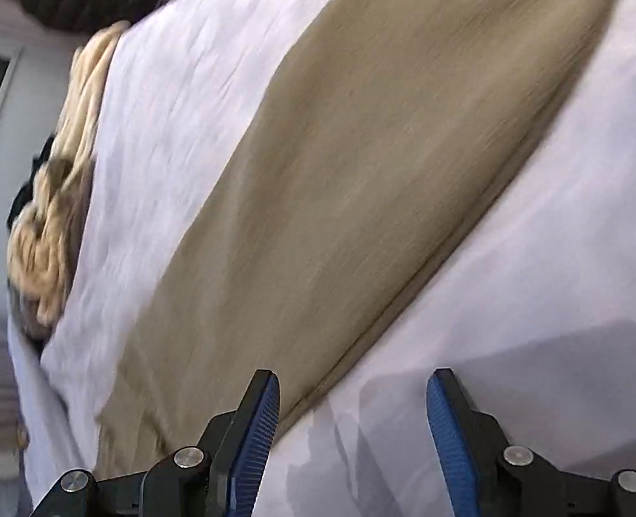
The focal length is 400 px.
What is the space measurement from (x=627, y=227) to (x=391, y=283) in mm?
77

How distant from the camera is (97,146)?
0.524 metres

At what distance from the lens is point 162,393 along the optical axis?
0.268 metres

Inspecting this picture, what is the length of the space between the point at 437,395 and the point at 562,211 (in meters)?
0.062

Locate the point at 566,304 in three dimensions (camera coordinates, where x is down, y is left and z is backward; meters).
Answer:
(0.012, -0.067, -0.093)

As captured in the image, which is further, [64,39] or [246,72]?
[64,39]

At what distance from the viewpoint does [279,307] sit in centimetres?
17.4

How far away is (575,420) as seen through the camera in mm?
86

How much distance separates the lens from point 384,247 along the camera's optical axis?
13.3cm

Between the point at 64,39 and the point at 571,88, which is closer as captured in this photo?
the point at 571,88

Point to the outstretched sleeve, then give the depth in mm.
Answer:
(401, 149), 134 mm

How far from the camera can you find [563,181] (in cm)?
9.6

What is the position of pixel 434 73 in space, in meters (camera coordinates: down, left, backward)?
(-0.066, -0.040, -0.126)

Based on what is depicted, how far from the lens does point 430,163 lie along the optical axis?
121mm

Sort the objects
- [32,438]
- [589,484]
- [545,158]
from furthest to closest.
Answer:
[32,438]
[545,158]
[589,484]

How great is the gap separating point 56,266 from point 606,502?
69.7 cm

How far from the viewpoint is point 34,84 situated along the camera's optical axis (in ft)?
4.472

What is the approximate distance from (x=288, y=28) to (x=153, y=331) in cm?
22.7
